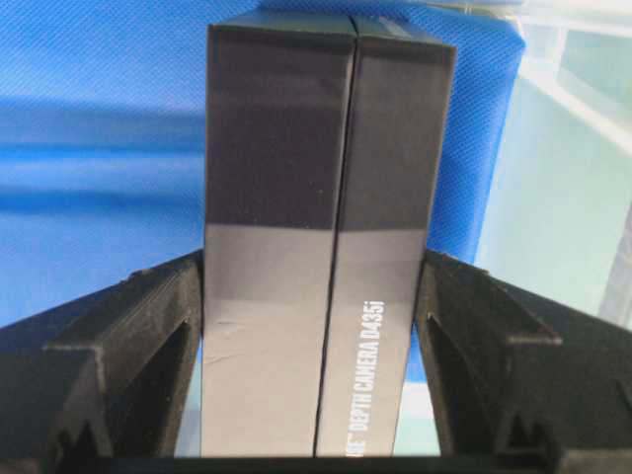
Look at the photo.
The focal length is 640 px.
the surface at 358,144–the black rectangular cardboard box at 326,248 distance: 0.024 meters
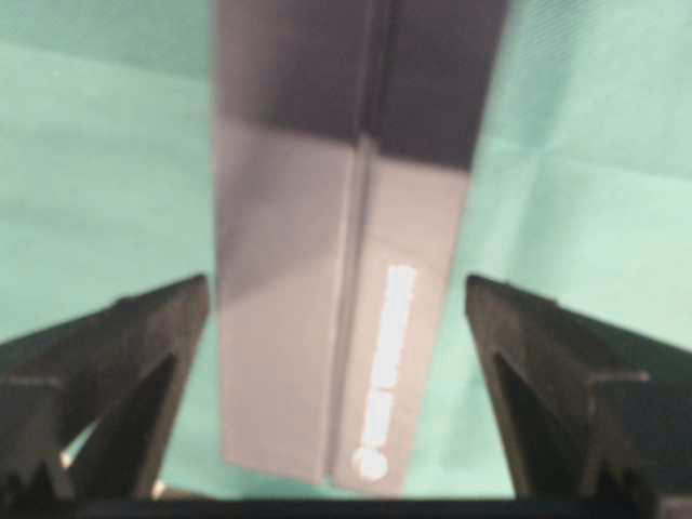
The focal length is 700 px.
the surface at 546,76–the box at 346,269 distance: 0.099 meters
